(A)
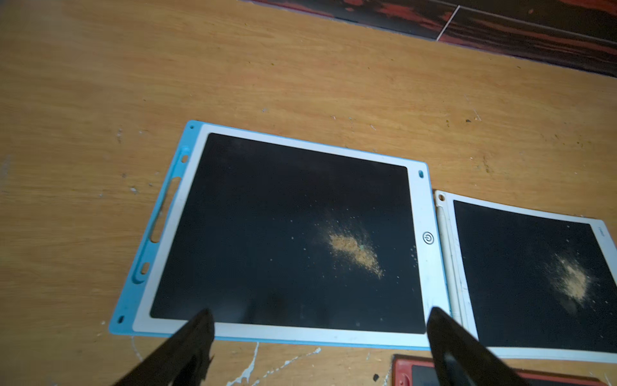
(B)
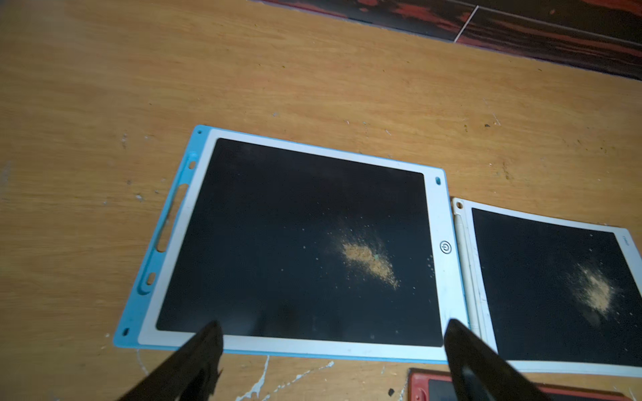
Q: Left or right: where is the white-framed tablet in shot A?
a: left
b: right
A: b
